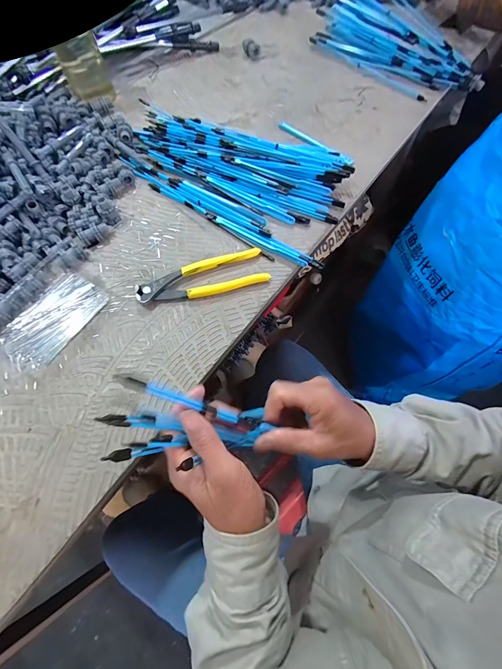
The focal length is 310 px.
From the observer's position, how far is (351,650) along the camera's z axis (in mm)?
218

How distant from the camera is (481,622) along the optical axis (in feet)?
0.536

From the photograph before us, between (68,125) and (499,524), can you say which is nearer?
(499,524)

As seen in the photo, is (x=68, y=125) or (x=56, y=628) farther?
(x=56, y=628)

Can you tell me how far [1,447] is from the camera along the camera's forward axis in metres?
0.326

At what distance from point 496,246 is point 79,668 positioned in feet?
4.585

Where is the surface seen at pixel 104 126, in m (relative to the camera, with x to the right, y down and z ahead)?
(-0.233, -0.332, 0.491)

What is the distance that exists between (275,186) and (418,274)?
1.376 feet

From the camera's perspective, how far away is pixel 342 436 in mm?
267

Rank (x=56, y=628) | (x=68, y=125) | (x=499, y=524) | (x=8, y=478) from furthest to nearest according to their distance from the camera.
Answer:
(x=56, y=628) > (x=68, y=125) > (x=8, y=478) > (x=499, y=524)

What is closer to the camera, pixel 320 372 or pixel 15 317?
pixel 15 317

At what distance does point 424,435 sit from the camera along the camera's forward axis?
30.0 centimetres

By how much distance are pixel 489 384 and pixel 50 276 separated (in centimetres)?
105.3

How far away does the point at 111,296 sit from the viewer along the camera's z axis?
394mm

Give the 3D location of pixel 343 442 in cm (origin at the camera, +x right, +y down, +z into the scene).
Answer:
(8.0, 9.4, 26.6)

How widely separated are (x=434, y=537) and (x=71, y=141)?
65.4 cm

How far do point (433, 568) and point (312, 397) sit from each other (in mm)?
135

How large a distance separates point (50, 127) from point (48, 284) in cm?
26.7

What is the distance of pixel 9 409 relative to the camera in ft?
1.120

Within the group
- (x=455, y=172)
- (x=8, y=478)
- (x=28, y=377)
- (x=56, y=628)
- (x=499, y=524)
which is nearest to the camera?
(x=499, y=524)

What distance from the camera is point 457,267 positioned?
588 millimetres

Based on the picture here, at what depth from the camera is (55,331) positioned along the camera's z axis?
1.232 ft

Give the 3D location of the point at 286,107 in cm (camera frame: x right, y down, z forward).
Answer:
(6.2, -39.5, 53.7)
